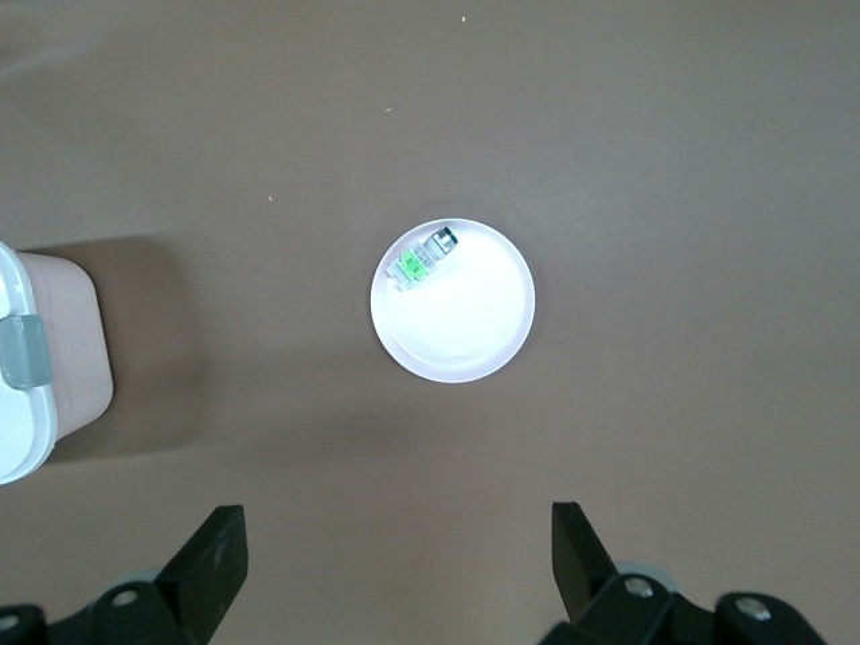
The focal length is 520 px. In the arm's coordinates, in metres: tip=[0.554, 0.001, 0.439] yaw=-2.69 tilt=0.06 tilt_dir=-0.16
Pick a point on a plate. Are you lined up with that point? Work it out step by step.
Plate: at (454, 328)
Where the gripper would land: (437, 344)
Gap right in the image ≈ 0.019 m
Gap up in the image ≈ 0.019 m
Image right, in the arm's axes = (cos(yaw), sin(yaw)) = (cos(-2.69), sin(-2.69)) = (-0.900, -0.436)
Image up, in the arm's axes = (-sin(yaw), cos(yaw)) = (0.436, -0.900)
Move = gap right · image right + gap up · image up = 0.019 · (-0.900, -0.436) + 0.019 · (0.436, -0.900) = (-0.009, -0.025) m
New position = tip + move = (0.554, 0.001) + (-0.009, -0.025) = (0.545, -0.024) m
Distance to move = √((-0.009)² + (-0.025)²) = 0.027 m
Lined up (within 0.02 m)? 0.027 ≥ 0.02, so no
